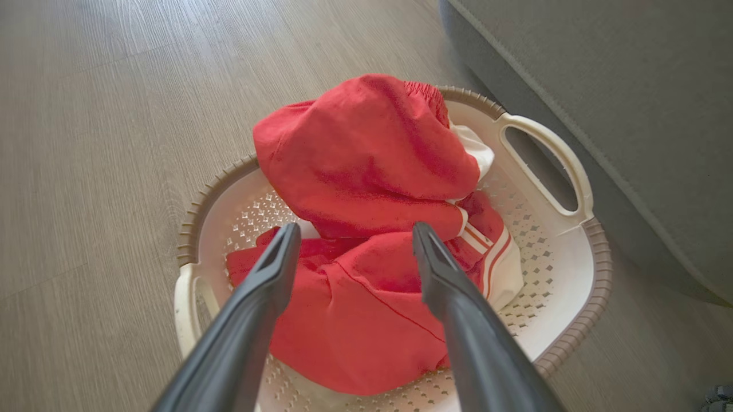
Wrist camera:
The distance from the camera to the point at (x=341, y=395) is 0.23m.
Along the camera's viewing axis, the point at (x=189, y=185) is 0.37m out.
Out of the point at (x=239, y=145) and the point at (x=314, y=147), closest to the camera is the point at (x=314, y=147).
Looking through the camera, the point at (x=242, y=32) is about 0.49m away.
